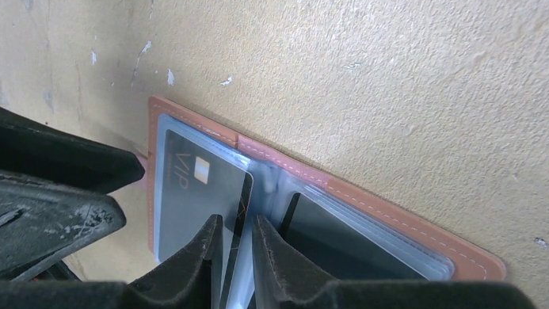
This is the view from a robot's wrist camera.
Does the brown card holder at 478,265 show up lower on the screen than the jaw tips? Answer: Yes
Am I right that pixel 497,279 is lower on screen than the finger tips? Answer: Yes
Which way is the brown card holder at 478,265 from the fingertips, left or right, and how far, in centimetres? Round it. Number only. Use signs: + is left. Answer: -7
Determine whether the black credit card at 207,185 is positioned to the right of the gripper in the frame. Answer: No
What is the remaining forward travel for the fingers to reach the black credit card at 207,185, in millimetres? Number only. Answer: 16
